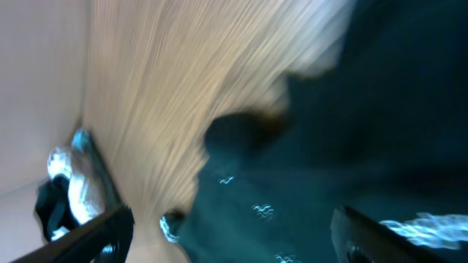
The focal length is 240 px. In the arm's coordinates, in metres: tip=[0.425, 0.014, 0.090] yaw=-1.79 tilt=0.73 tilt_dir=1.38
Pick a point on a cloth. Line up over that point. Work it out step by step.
Cloth: at (366, 153)
Where the gripper would land: (314, 147)
Offset right in the picture ~ 0.028 m
Offset up in the picture ~ 0.004 m
Picture right, in the arm's axes = (cos(yaw), sin(yaw)) = (cos(-1.79), sin(-1.79)) = (-0.217, -0.976)
Picture up, in the arm's axes = (-sin(yaw), cos(yaw)) = (0.976, -0.217)
Move = offset right * picture right + offset up * picture up = 0.028 * (-0.217, -0.976) + 0.004 * (0.976, -0.217) = (-0.002, -0.028) m
New position = tip + move = (0.425, 0.014) + (-0.002, -0.028) = (0.423, -0.014) m
Length of the move = sqrt((-0.002)**2 + (-0.028)**2) = 0.028 m
Lined up to begin with (within 0.02 m)? 0.028 >= 0.02, so no
